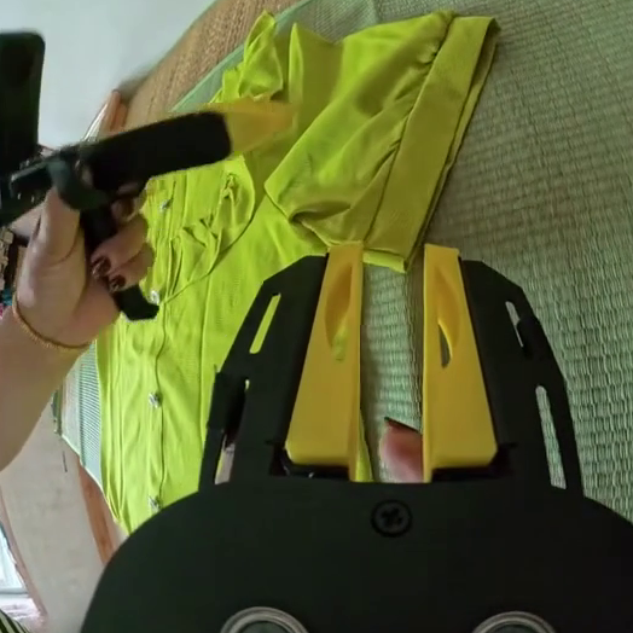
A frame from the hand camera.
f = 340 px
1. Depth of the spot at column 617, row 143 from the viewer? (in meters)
approximately 0.146 meters
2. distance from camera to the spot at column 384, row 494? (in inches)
approximately 2.1 inches
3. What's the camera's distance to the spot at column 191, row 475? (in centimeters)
approximately 44.0 centimeters
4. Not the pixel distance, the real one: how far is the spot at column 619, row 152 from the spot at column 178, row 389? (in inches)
approximately 22.0 inches
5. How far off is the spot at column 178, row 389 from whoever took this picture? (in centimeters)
approximately 47.6 centimeters
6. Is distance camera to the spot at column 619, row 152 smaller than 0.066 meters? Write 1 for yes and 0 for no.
0
